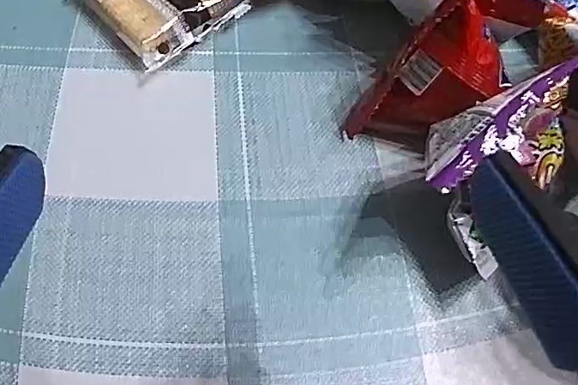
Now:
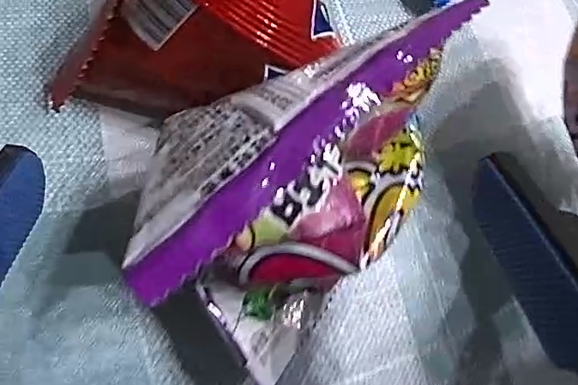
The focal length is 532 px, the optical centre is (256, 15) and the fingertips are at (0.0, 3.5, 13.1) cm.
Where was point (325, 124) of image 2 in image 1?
[509, 111]
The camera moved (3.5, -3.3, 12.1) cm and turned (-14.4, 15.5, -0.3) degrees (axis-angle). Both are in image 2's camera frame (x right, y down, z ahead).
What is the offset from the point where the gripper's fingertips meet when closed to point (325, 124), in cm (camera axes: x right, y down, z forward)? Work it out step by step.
In image 1: (509, 111)
Lens distortion: too large to triangulate
Estimated depth ≈ 11.5 cm
Right of the camera = (x − centre x) × depth / focal length = (325 − 256) × 11.5 / 532 = 1.5 cm
Down from the camera = (y − centre y) × depth / focal length = (124 − 15) × 11.5 / 532 = 2.4 cm
Offset = (right, down, depth) − fingertips = (1.5, 2.4, 11.5) − (0.0, 3.5, 13.1) = (1.5, -1.1, -1.6) cm
Between the fingers? maybe
